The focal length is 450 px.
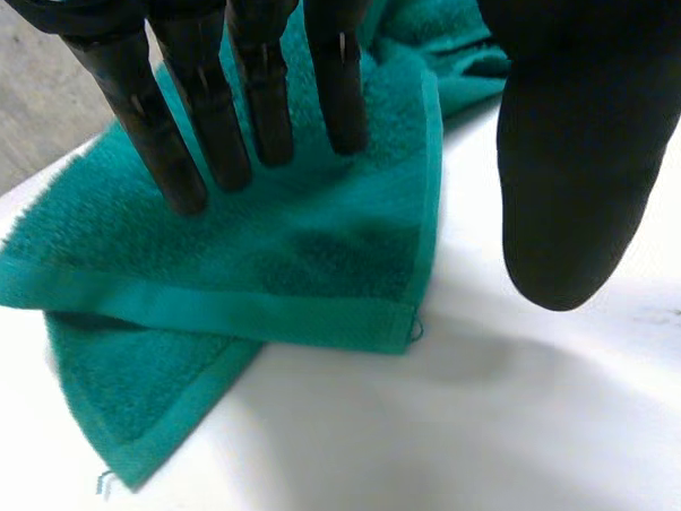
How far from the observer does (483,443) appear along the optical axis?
0.751ft

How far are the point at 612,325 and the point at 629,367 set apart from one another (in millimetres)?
26

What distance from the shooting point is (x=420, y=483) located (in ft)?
0.729

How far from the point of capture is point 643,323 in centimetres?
24.9

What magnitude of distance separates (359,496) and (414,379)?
0.228 feet

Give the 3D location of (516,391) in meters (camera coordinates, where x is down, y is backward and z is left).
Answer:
(0.075, -0.241, -0.096)

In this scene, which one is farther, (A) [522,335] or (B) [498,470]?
(A) [522,335]

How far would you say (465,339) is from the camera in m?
0.264

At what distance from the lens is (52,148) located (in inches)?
25.85

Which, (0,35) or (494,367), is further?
(0,35)

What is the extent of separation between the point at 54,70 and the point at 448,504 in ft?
2.443

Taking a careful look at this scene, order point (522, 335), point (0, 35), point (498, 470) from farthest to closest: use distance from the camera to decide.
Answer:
point (0, 35)
point (522, 335)
point (498, 470)

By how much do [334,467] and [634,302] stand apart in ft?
0.641

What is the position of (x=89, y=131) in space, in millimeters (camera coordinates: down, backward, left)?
(-193, -687, 390)

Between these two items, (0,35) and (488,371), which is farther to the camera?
(0,35)

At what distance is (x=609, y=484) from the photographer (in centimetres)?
20.8

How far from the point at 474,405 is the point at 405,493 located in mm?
59

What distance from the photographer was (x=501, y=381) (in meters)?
0.246

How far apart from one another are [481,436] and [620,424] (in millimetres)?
69

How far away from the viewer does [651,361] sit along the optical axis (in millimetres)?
237

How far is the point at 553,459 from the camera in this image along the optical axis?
21.8 centimetres

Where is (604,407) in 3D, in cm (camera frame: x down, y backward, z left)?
(7.9, -22.9, -13.7)

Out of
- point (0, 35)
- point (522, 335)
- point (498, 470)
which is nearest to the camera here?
point (498, 470)
